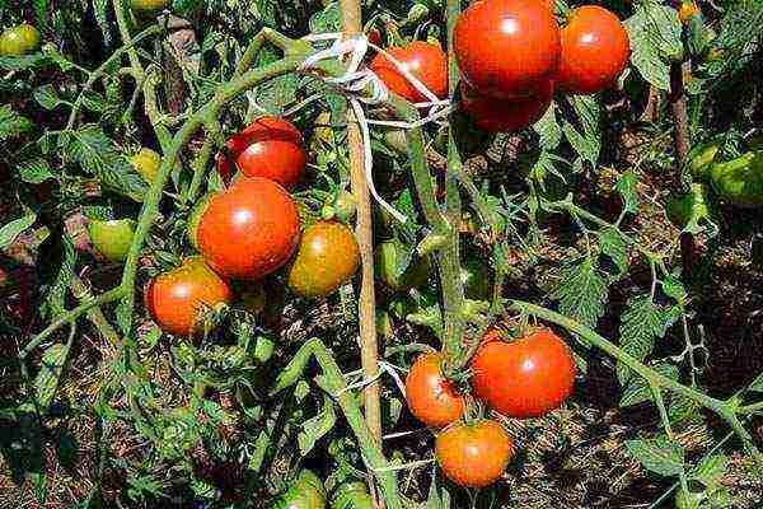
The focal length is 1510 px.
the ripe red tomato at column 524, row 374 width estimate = 7.1 cm
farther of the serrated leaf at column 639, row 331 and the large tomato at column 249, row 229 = the serrated leaf
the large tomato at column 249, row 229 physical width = 7.0 cm
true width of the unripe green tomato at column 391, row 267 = 4.5 cm
